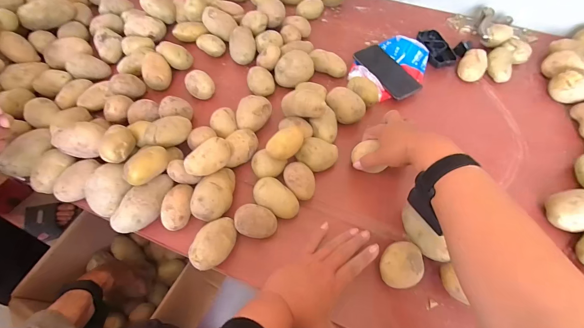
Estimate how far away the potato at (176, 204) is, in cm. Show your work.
Opposite edges: (179, 184), (174, 231)
Actual size ≈ 7.4 cm
Size in the image = sqrt((179 - 174)^2 + (231 - 184)^2) = 47 px
Focal length ≈ 290 px
Depth = focal length * actual size / size in the image = 290 * 7.4 / 47 = 45.7 cm
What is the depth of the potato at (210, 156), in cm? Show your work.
Opposite edges: (185, 171), (229, 144)
Actual size ≈ 8.1 cm
Size in the image = sqrt((229 - 185)^2 + (171 - 144)^2) = 52 px
Depth = focal length * actual size / size in the image = 290 * 8.1 / 52 = 45.2 cm
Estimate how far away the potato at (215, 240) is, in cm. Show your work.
Opposite edges: (230, 218), (196, 268)
Actual size ≈ 9.0 cm
Size in the image = sqrt((230 - 196)^2 + (268 - 218)^2) = 60 px
Depth = focal length * actual size / size in the image = 290 * 9.0 / 60 = 43.5 cm
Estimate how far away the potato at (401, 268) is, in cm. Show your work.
Opposite edges: (402, 241), (402, 289)
Actual size ≈ 6.8 cm
Size in the image = 289 - 241 = 48 px
Depth = focal length * actual size / size in the image = 290 * 6.8 / 48 = 41.1 cm
